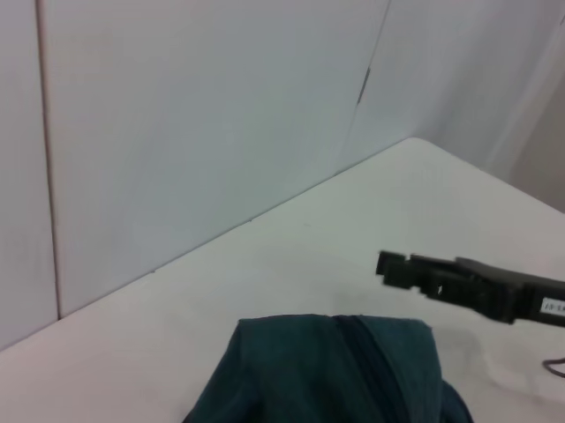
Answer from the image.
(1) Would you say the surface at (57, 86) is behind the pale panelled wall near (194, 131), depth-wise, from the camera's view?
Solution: No.
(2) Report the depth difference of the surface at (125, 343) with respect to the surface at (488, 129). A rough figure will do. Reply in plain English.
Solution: About -65 cm.
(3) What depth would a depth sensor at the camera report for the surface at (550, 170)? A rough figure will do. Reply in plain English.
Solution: 136 cm.
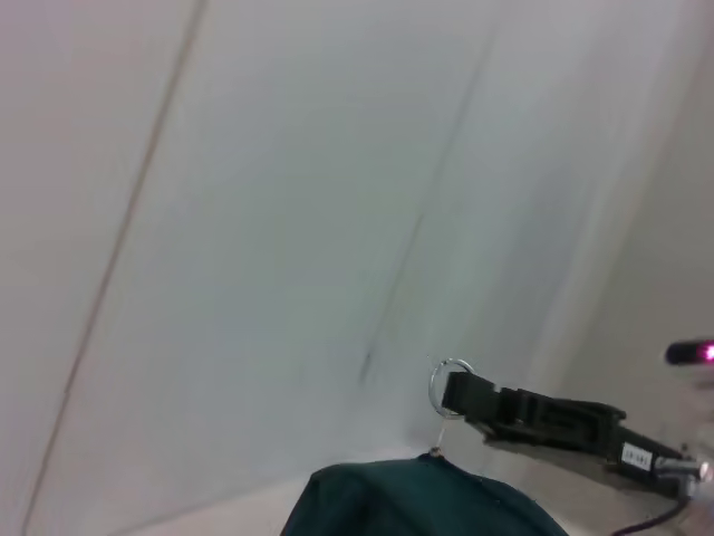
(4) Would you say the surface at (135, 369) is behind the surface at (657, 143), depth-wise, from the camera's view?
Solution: No.
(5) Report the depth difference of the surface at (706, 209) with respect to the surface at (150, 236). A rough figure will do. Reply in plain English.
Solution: About 93 cm.
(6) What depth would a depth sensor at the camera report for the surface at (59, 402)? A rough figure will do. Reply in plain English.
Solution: 42 cm.
